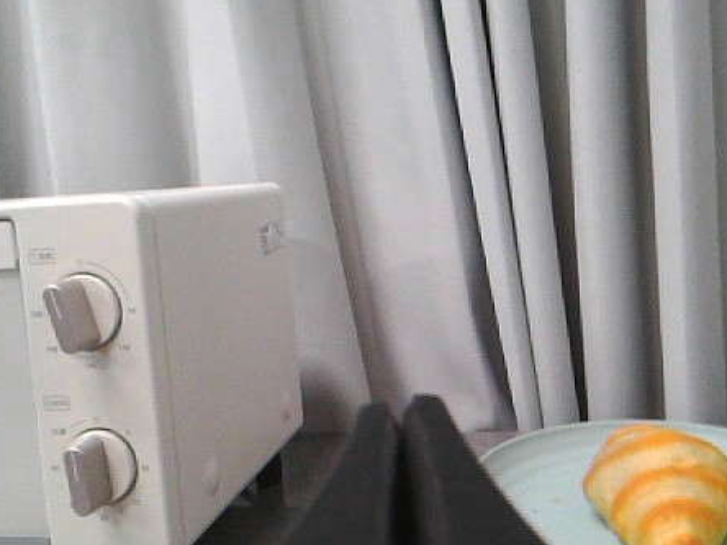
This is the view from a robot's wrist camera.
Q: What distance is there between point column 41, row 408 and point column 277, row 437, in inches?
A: About 6.8 inches apart.
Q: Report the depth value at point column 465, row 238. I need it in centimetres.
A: I'd say 65.1 centimetres.
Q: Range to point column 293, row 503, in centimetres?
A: Approximately 53.3 centimetres.
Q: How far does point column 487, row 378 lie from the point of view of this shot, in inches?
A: The camera is 26.2 inches from point column 487, row 378.
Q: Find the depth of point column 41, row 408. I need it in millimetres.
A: That's 403 millimetres.
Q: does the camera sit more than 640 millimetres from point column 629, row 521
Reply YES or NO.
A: NO
